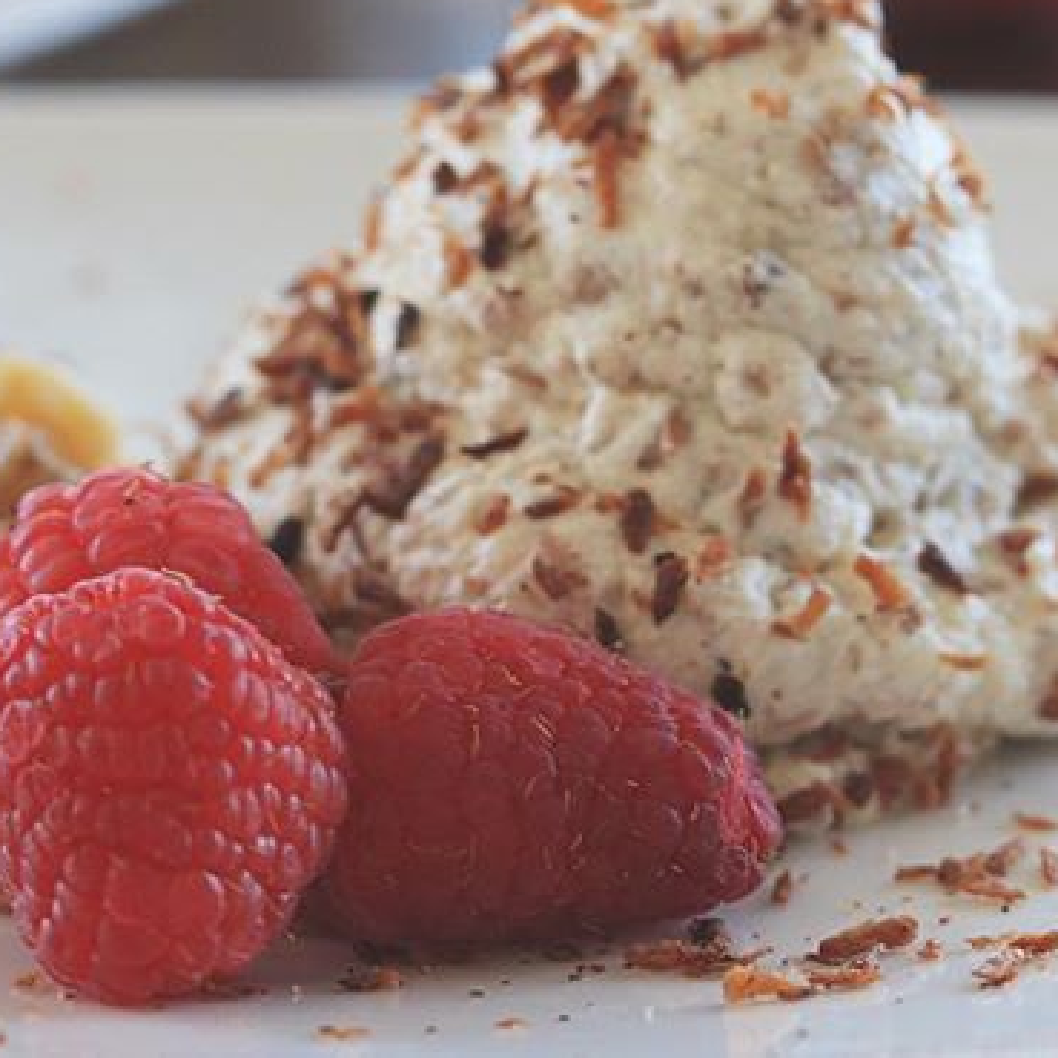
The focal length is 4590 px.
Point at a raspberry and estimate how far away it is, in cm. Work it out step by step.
Location: (534, 787)
Edge pixels: (351, 769), (775, 815)
Size in pixels = sqrt((775 - 351)^2 + (815 - 769)^2) = 426 px
Real size ≈ 2.4 cm
Depth = focal length * real size / size in pixels = 4590 * 2.4 / 426 = 25.9 cm
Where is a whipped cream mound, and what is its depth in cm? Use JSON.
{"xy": [715, 385], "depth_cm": 28.4}
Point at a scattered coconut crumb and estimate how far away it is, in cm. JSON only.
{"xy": [973, 873], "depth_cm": 27.0}
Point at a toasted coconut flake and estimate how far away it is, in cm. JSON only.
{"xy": [867, 939], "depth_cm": 25.8}
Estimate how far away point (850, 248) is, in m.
0.286
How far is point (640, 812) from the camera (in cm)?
26.0
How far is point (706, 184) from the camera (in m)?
0.285
